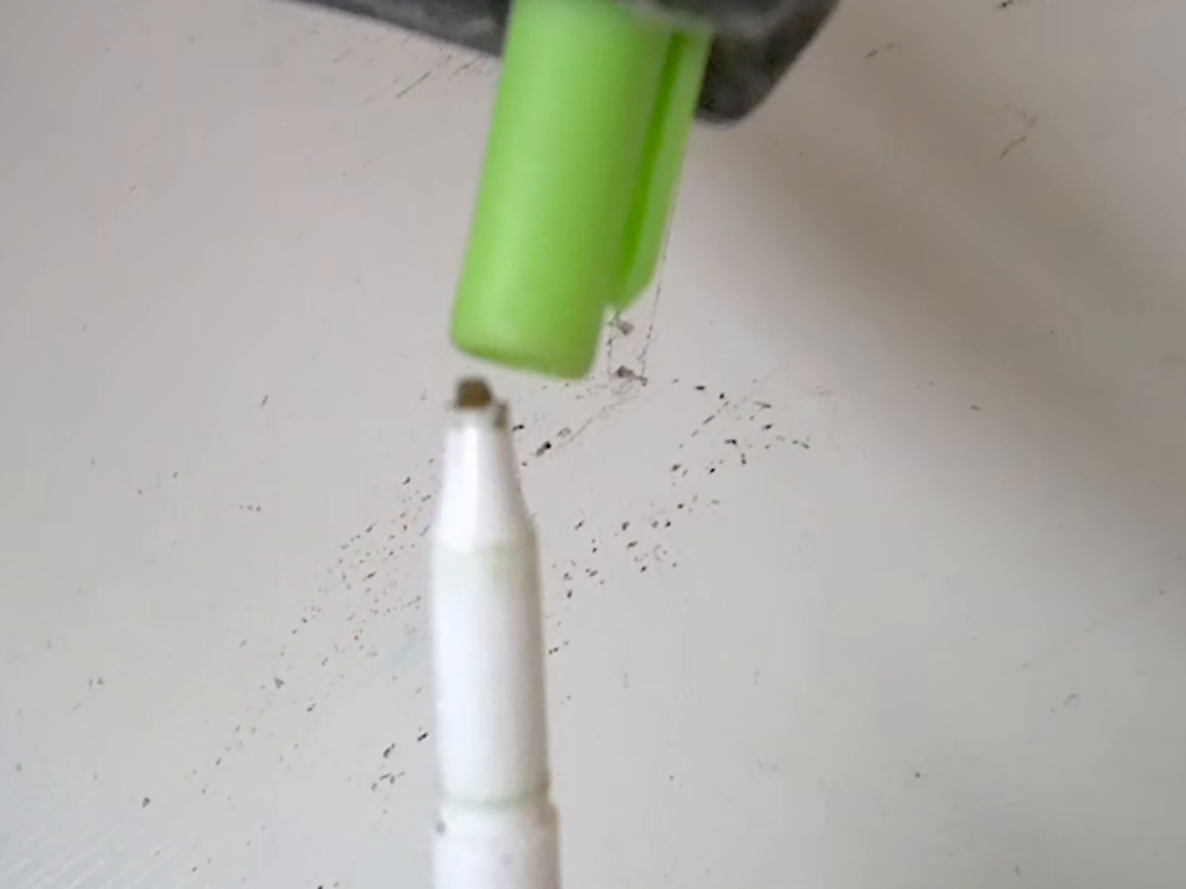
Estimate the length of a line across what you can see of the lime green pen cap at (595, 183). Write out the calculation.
Physical size ≈ 1.4 cm
Edge pixels: (486, 159), (672, 201)
Size in the image = √((672 - 486)² + (201 - 159)²) = 191 px
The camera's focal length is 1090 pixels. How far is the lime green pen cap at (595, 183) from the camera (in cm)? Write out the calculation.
Depth = focal length · physical size / size in the image = 1090 · 1.4 / 191 = 8.0 cm
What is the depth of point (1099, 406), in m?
0.275
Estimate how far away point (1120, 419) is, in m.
0.272
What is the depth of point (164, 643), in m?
0.306
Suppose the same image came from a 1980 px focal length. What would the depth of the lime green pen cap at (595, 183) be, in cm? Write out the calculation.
Depth = focal length · physical size / size in the image = 1980 · 1.4 / 191 = 14.5 cm
